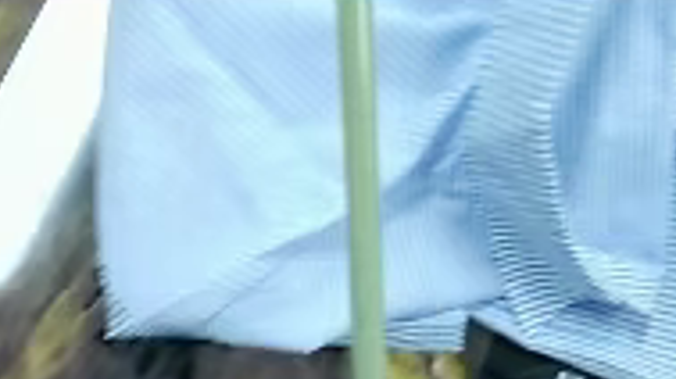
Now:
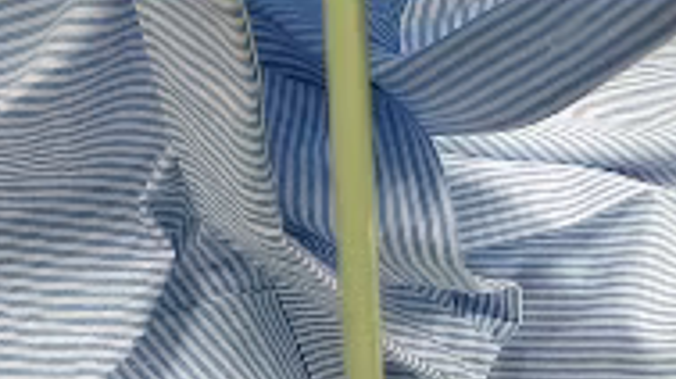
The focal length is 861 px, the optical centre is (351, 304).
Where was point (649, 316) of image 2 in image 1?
out of view
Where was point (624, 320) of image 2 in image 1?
out of view
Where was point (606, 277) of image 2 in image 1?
out of view
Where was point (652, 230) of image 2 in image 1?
out of view
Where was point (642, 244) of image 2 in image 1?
out of view
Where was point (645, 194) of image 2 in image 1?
out of view
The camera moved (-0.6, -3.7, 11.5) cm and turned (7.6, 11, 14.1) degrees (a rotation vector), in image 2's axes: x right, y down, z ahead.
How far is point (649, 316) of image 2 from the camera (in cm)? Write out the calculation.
Same point in image 1: out of view, so can't triangulate
Estimated depth ≈ 35.6 cm
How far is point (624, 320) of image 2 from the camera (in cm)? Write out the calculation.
Same point in image 1: out of view, so can't triangulate
Estimated depth ≈ 35.4 cm
